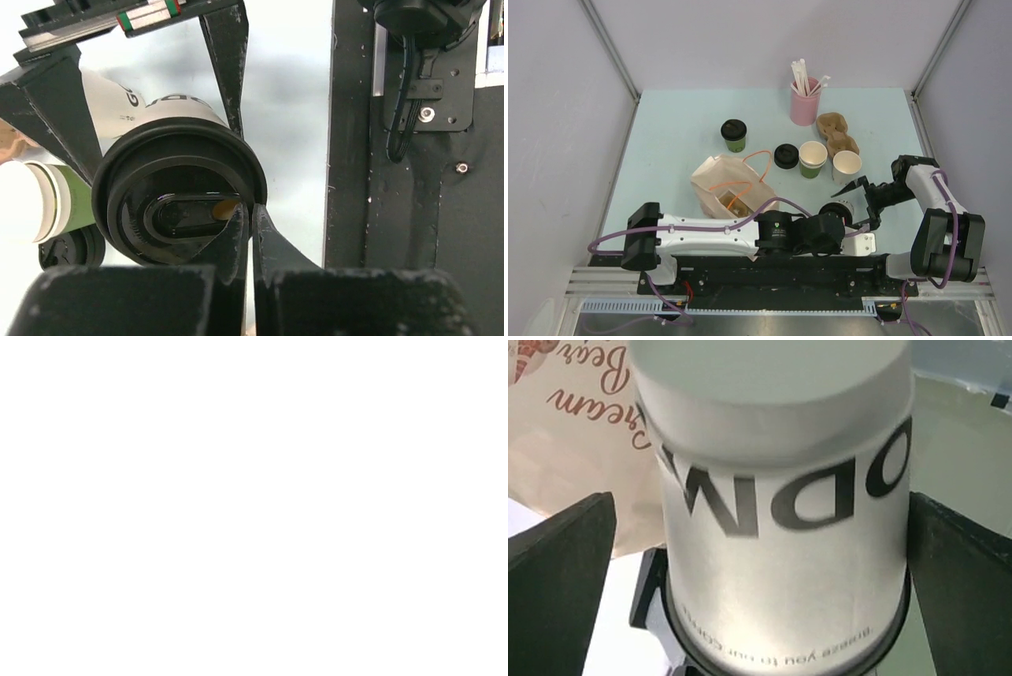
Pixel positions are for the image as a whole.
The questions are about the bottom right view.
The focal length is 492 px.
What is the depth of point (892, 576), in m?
0.133
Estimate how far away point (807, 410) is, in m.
0.089
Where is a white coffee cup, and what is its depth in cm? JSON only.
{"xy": [779, 477], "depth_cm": 9.7}
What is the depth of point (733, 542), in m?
0.111
